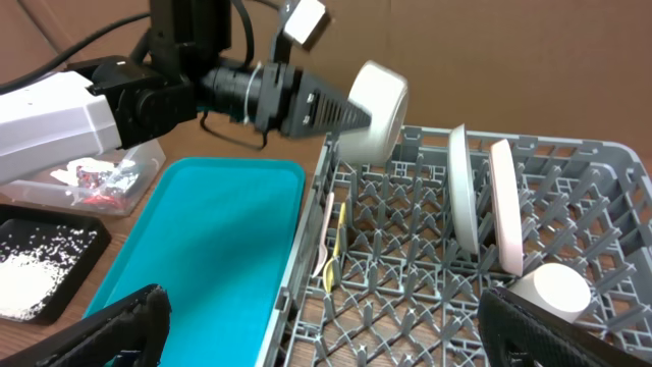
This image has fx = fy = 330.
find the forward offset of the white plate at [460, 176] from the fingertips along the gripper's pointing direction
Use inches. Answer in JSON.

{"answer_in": 11.4}

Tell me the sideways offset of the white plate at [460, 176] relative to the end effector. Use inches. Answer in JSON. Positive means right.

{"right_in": 6.4}

